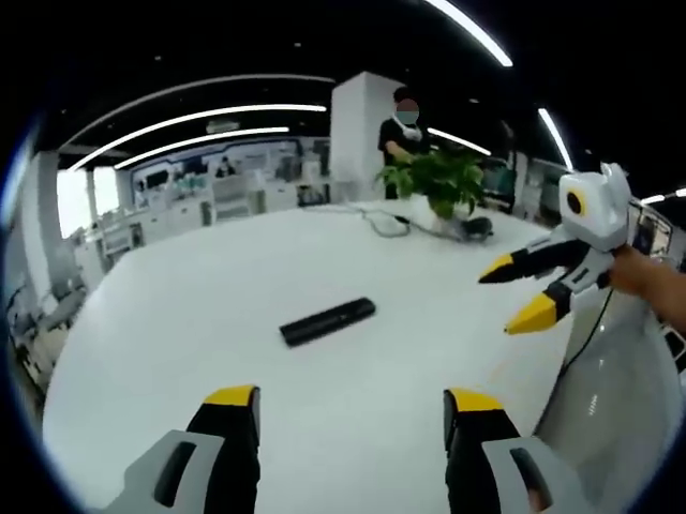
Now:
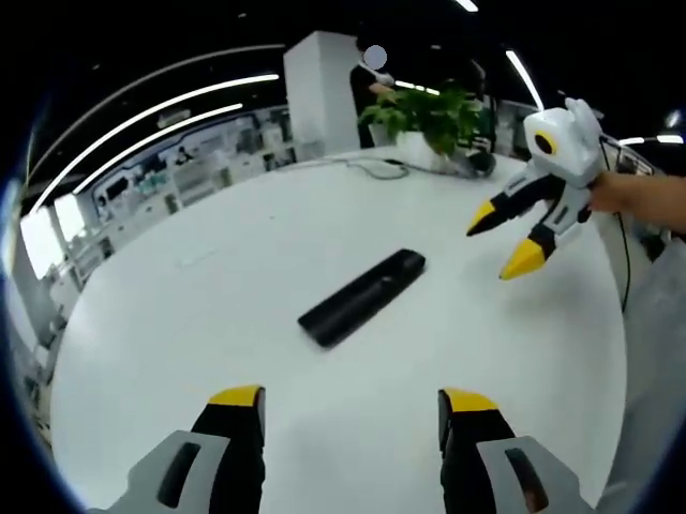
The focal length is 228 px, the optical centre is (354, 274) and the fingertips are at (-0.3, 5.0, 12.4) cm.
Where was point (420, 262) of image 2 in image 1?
[372, 309]
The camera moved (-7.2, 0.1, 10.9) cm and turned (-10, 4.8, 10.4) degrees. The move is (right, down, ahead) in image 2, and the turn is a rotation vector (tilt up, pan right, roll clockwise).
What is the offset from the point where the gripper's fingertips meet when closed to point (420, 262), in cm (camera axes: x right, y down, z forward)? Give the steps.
Match in image 1: (372, 309)
Lens distortion: small
Corrected for the turn = (372, 309) rotated by (10, -4.8, -10.4) degrees = (355, 267)
Parallax in x = 355 - 420 = -65 px
Pixels from centre = 355 - 354 = 1 px
Depth = (focal length · move right - pixels from centre · move ahead) / parallax = (228 · (-7.2) - 1 · 10.9) / (-65) = (-1641.6 - 10.9) / (-65) = -1652.5 / (-65) = 25.4 cm
Right of the camera ≈ 7.6 cm
Down from the camera ≈ -1.4 cm
From the fingertips = (right, down, depth) - fingertips = (7.6, -1.4, 25.4) - (-0.3, 5.0, 12.4) = (7.9, -6.4, 13.0) cm
Would closing now pinch that exact spot? no
